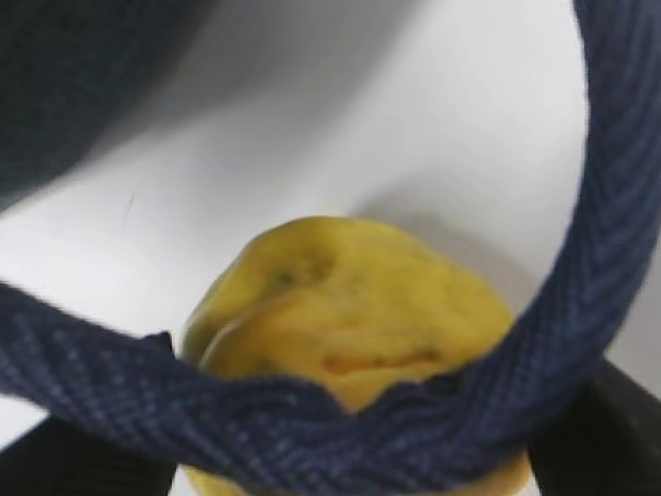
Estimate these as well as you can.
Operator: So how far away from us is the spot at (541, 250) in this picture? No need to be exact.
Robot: 7 in
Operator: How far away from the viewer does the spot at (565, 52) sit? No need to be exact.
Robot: 7 in
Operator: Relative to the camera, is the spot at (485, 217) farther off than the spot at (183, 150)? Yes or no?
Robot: No
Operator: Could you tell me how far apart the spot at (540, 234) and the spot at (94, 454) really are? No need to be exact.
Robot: 5 in
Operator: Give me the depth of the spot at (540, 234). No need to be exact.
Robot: 7 in
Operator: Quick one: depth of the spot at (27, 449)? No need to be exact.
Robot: 3 in
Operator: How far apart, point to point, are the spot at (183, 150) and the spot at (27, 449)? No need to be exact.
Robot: 6 in
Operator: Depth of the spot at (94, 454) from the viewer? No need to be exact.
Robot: 3 in
